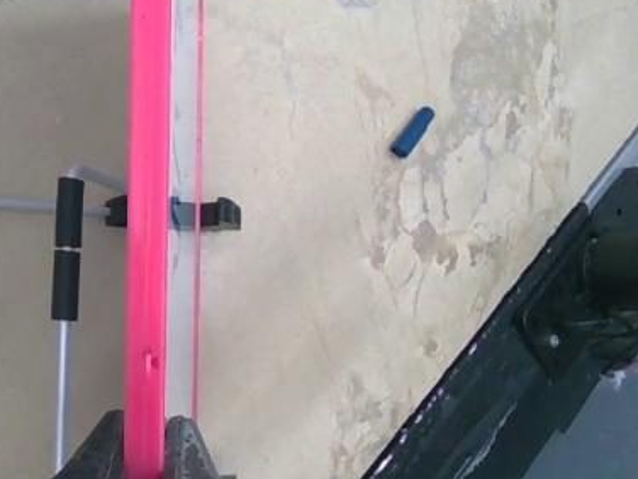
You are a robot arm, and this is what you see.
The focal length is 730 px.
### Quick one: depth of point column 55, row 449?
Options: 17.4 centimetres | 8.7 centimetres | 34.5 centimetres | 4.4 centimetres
34.5 centimetres

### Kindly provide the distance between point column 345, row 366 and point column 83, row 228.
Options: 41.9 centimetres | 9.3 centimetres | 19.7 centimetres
19.7 centimetres

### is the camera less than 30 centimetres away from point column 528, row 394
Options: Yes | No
No

